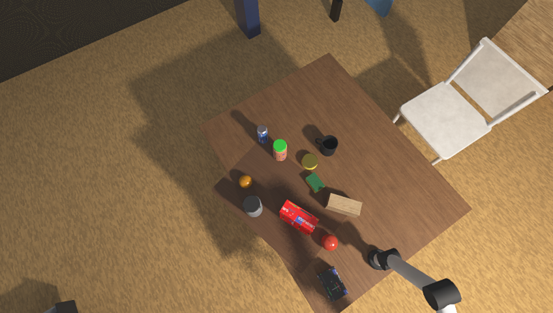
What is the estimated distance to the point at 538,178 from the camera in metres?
2.095

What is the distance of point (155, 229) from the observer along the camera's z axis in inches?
79.25

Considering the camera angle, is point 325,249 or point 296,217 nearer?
point 296,217

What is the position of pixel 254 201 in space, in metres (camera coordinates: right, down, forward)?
(-0.104, 0.209, 1.281)

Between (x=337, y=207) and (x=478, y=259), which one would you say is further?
(x=478, y=259)

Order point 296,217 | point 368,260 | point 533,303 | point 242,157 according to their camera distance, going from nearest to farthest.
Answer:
point 296,217, point 368,260, point 242,157, point 533,303

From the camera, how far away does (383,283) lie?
185.9cm

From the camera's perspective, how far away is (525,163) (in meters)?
2.141

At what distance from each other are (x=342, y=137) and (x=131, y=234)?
64.26 inches

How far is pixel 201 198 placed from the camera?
2087 mm

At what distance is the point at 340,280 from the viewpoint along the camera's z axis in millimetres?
1220

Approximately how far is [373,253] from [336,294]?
25.8 centimetres

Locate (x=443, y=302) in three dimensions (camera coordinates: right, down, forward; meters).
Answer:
(0.485, 0.423, 0.805)

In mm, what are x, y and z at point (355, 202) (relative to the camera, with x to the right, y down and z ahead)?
(375, 219, 1323)

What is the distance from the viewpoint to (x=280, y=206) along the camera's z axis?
1.406 metres

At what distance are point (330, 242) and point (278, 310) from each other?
84.9 cm

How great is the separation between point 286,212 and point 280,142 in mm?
358

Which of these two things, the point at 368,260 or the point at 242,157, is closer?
the point at 368,260

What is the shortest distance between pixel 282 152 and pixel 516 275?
1.850m

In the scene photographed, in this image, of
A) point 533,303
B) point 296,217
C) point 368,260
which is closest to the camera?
point 296,217

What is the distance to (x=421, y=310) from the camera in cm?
180.0

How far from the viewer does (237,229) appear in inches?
78.85

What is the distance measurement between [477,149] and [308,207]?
1653 mm
